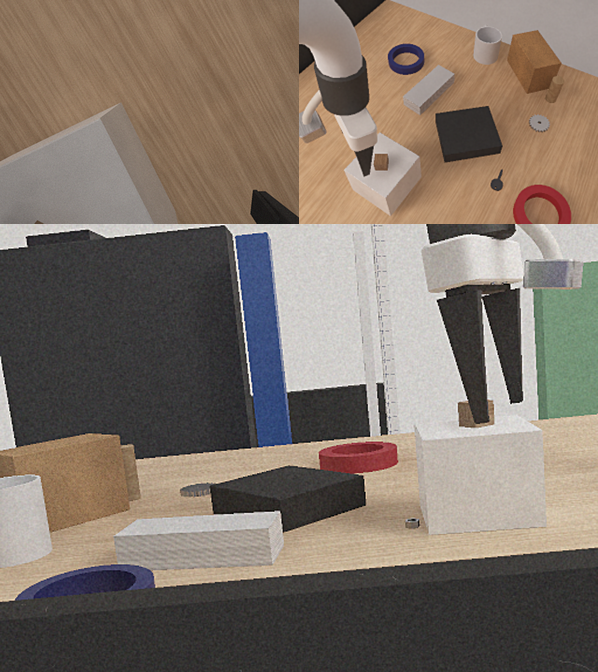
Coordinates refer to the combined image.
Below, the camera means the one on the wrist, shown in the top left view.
Please estimate how far the spot at 81,205 lies from the box seen at 85,177. Report lengths in inches. Tell me briefly.
Just about 0.6in.

Tell me which of the box seen at 85,177 and the spot at 94,85 sits nearer to the lens. Answer in a sentence.
That's the box seen at 85,177.

how much deeper in the frame is the spot at 229,155 than the spot at 81,205
Report lengths in inches. Answer in a sentence.
That's about 3.6in.

